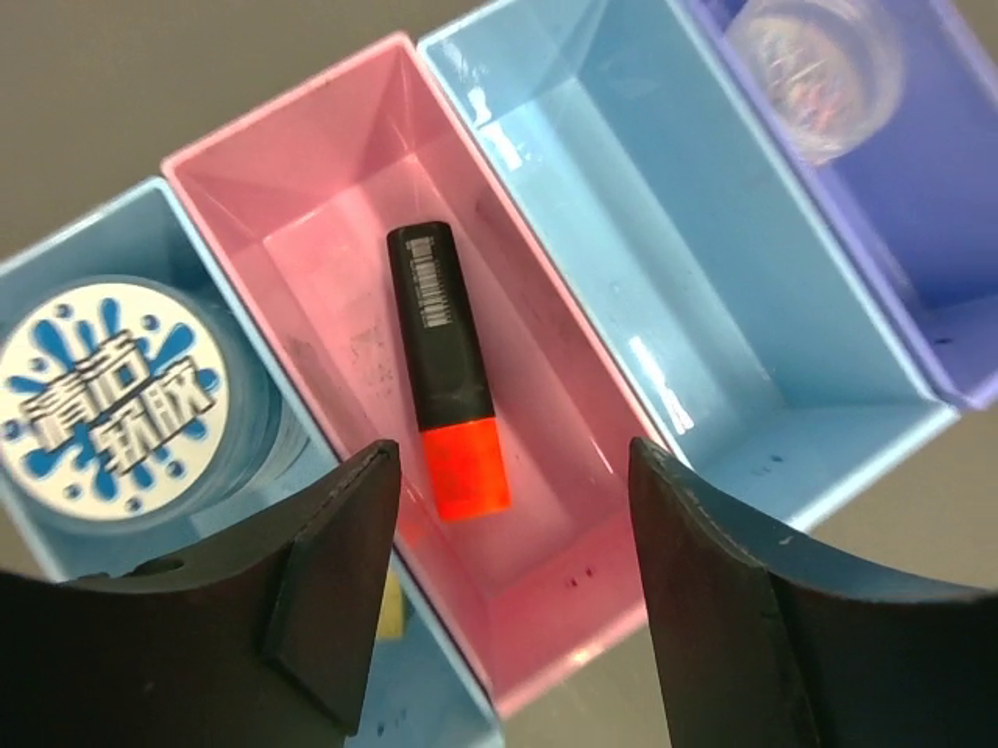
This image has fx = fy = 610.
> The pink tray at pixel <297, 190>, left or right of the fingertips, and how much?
Left by 73 millimeters.
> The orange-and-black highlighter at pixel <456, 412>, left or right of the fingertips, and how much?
Left by 19 millimeters.
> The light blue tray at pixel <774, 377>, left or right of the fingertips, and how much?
Right by 102 millimeters.
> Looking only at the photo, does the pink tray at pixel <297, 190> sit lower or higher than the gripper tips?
Higher.
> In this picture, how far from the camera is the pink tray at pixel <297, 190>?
206 millimeters.
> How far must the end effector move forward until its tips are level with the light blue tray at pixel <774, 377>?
71 millimeters.
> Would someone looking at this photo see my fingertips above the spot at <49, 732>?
Yes.
